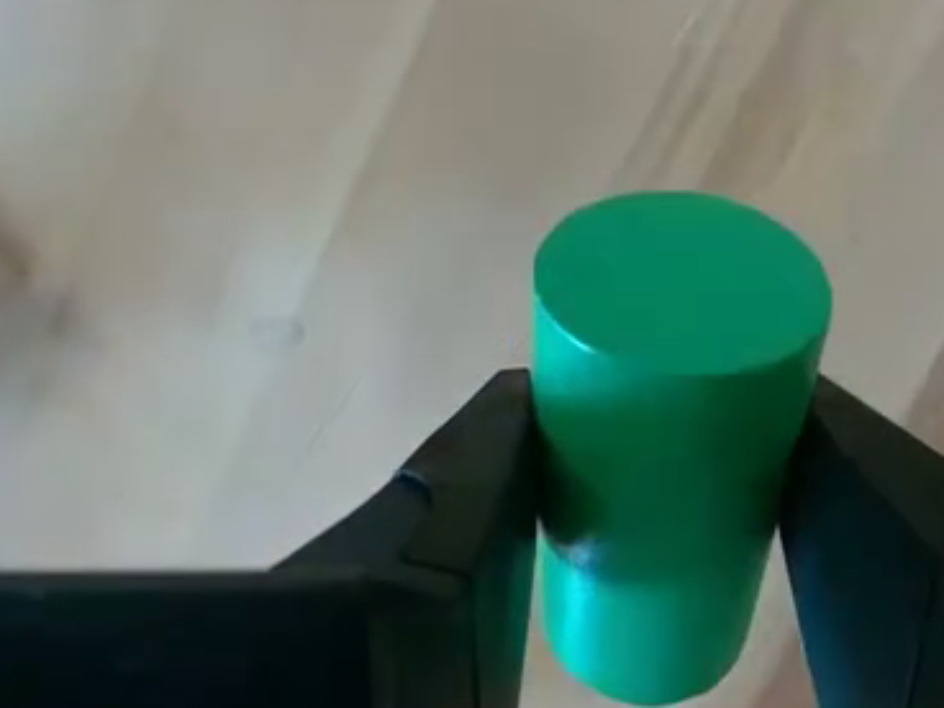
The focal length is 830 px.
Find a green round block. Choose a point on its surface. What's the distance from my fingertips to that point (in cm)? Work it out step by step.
Where the fingertips would meet: pixel (657, 414), depth ~ 11.0 cm
Green round block: pixel (681, 286), depth ~ 8.3 cm
Ahead = object depth - fingertip depth = 8.3 - 11.0 = -2.7 cm
Right of the fingertips ~ 0.0 cm
Down from the fingertips ~ -1.7 cm
Distance = sqrt(ahead**2 + right**2 + down**2) = sqrt((-2.7)**2 + 0.0**2 + (-1.7)**2) = 3.2 cm
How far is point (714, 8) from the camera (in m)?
0.168
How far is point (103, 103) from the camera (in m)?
0.163
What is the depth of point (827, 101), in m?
0.176
